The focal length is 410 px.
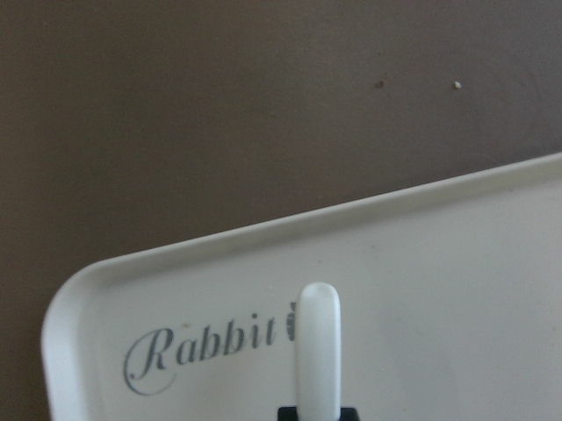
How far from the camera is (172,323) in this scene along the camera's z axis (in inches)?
7.47

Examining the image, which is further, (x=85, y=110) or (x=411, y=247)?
(x=85, y=110)

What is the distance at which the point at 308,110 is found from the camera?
0.203 meters

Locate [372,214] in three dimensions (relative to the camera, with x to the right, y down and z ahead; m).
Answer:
(0.042, 0.002, 0.190)

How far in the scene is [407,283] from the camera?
0.185 meters

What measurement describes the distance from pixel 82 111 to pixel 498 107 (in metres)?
0.210

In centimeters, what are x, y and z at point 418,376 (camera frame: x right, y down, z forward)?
(6.0, 7.4, 17.8)

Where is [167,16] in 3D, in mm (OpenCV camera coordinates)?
(-62, -104, 218)

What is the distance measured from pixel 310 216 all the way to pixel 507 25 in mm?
139

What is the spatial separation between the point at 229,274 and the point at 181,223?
0.035 m

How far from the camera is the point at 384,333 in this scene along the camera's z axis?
18.2cm

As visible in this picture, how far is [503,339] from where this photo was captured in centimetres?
17.8

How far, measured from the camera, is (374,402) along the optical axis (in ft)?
0.583

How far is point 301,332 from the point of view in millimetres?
155

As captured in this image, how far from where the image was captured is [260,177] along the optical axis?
0.656ft

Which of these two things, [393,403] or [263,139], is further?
[263,139]

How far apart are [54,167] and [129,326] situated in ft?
0.300

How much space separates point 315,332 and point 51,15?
0.220 metres

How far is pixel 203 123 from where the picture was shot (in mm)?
207

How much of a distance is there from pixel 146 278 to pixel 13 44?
0.152 meters
